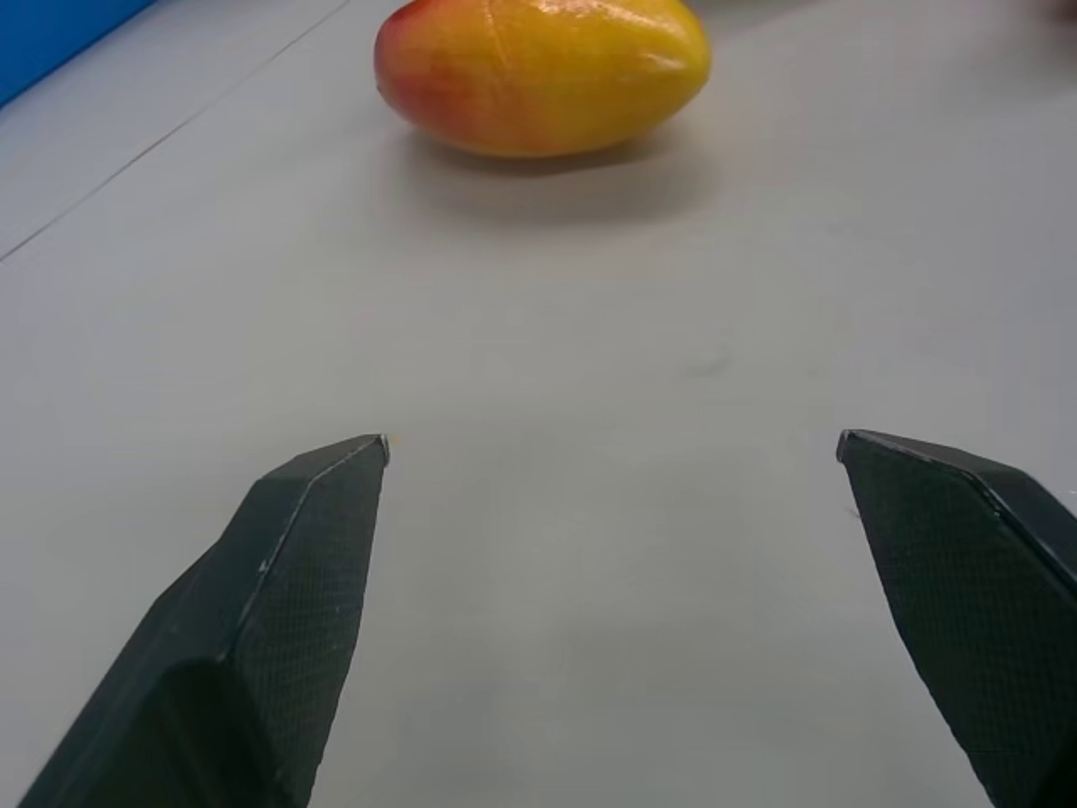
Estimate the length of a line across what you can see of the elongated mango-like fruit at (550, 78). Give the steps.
True size ≈ 10.1 cm
Opposite edges: (377, 78), (707, 78)
Apparent size = 707 - 377 = 330 px
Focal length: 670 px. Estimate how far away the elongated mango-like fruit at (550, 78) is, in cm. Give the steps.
Depth = focal length * true size / apparent size = 670 * 10.1 / 330 = 20.5 cm
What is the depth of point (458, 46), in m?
0.188
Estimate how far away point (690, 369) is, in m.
0.161
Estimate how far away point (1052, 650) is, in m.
0.060
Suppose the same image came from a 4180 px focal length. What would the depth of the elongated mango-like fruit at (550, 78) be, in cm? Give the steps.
Depth = focal length * true size / apparent size = 4180 * 10.1 / 330 = 127.9 cm
